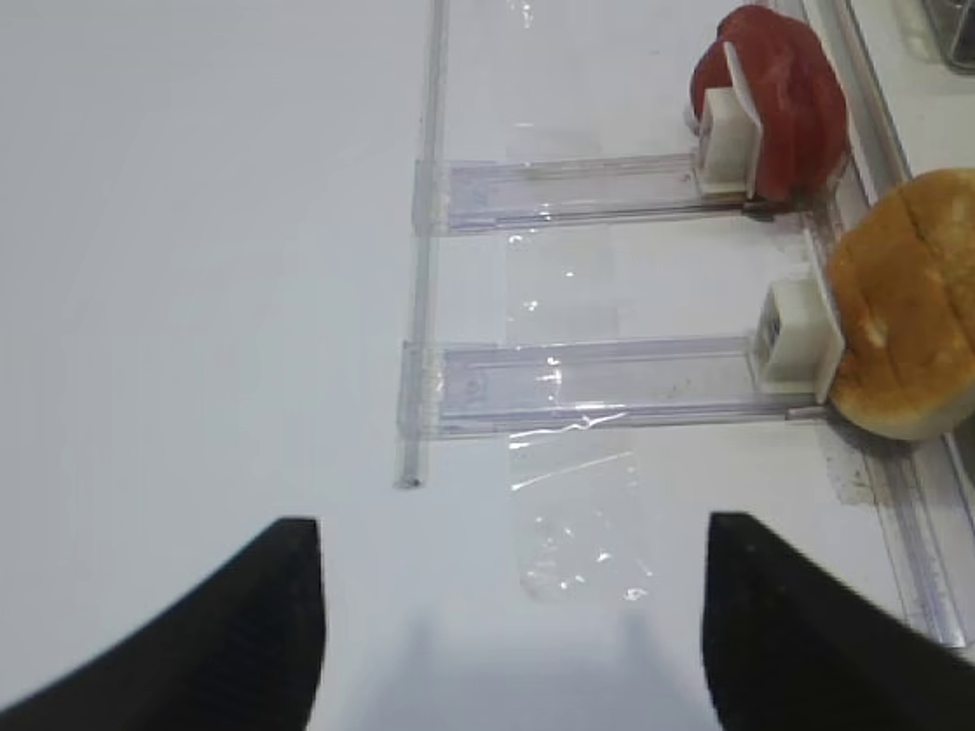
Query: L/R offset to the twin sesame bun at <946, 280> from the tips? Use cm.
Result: 12.6 cm to the right
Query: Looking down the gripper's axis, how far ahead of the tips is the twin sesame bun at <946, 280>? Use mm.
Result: 136 mm
